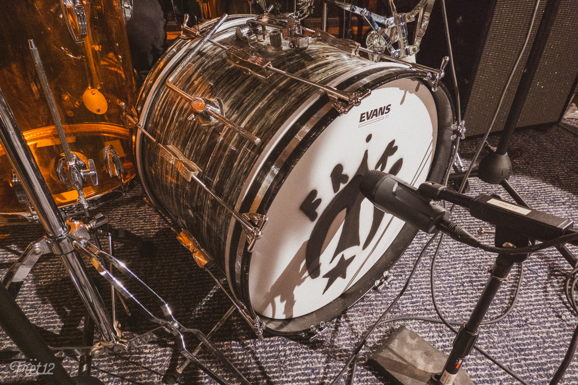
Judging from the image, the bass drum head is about 54cm long.
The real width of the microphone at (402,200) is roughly 5cm.
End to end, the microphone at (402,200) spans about 14cm.
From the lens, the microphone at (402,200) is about 60cm away.
